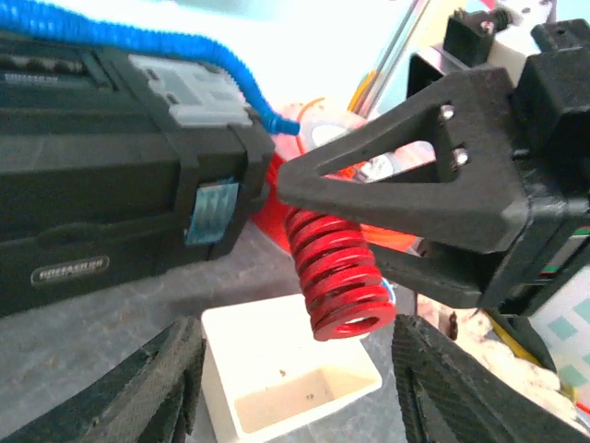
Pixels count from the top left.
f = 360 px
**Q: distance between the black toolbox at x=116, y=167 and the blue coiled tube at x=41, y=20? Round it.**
17 cm

